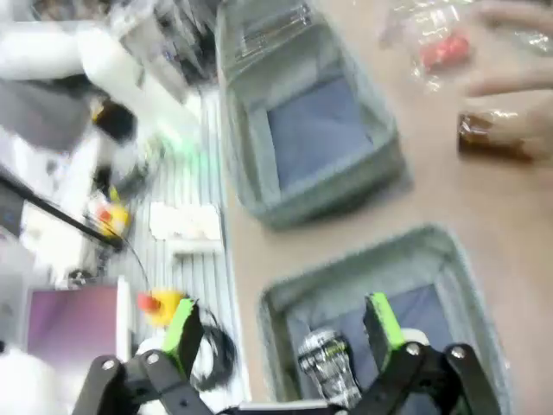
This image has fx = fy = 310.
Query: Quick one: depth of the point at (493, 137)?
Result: About 31.9 cm
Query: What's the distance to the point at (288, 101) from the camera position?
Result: About 54.8 cm
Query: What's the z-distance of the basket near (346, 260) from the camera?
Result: About 31.3 cm
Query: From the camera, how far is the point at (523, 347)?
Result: About 24.7 cm
